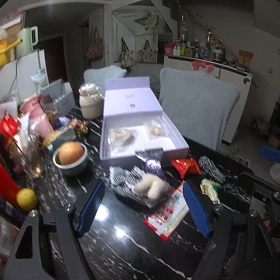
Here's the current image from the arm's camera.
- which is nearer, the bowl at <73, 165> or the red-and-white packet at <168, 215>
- That would be the red-and-white packet.
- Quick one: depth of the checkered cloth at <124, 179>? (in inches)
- 9.6 inches or so.
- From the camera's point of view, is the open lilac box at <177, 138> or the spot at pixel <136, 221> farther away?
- The open lilac box at <177, 138> is deeper.
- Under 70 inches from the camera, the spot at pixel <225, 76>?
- Yes.
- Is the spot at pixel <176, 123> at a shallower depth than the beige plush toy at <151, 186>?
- No.
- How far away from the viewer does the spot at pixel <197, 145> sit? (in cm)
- The depth is 41.4 centimetres.
